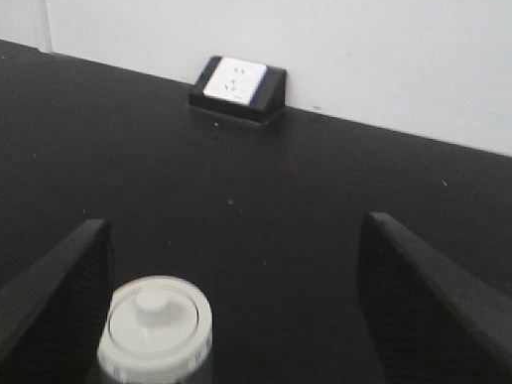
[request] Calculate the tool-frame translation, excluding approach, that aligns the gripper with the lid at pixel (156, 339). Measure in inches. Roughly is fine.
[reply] 2 inches left, 7 inches down
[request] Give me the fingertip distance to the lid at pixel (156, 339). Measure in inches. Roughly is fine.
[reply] 9 inches
